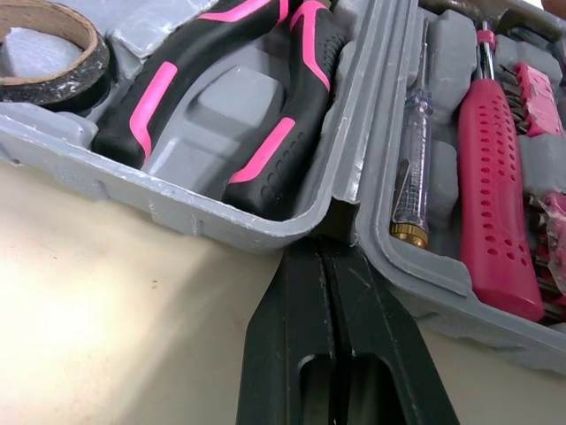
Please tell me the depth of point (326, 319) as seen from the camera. Somewhere near 6.1 centimeters.
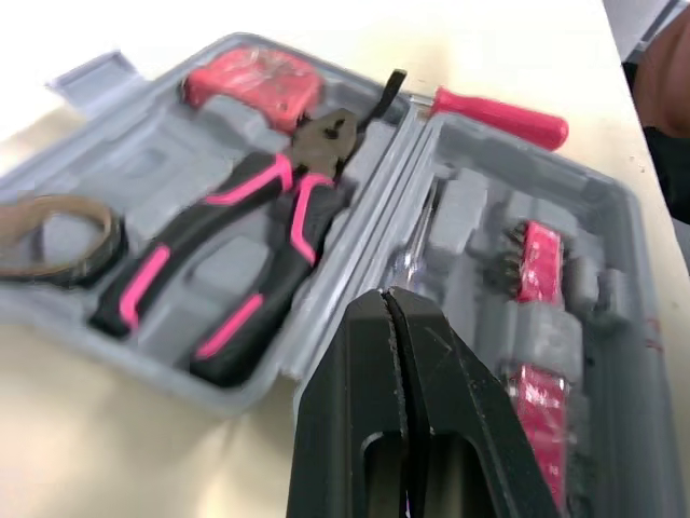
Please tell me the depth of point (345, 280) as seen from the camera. Somewhere near 15.6 centimeters.
